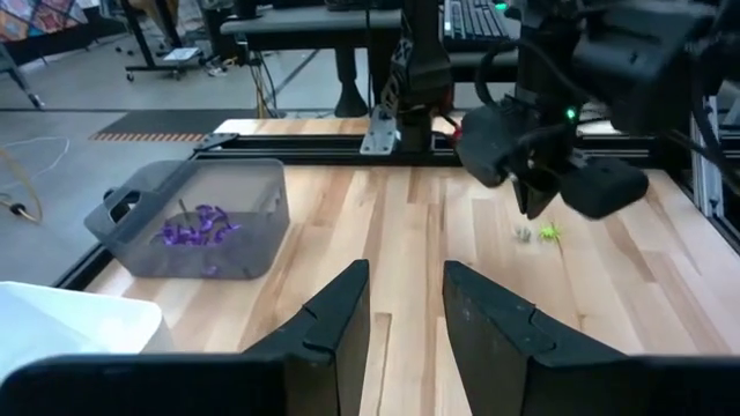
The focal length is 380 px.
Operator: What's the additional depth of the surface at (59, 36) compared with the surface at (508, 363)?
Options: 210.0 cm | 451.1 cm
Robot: 451.1 cm
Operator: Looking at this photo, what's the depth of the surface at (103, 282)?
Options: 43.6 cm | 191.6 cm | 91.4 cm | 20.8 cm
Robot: 43.6 cm
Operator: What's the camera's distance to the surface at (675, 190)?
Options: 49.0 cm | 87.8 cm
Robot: 49.0 cm
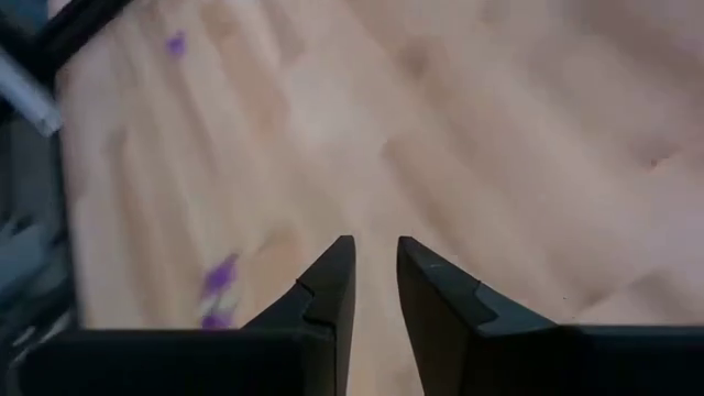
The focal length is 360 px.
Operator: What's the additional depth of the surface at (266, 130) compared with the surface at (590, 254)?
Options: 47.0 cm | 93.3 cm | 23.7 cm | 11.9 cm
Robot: 11.9 cm
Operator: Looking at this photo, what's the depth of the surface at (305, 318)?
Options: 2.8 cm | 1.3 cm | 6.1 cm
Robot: 6.1 cm
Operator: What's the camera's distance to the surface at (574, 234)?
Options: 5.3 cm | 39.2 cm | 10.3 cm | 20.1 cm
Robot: 20.1 cm
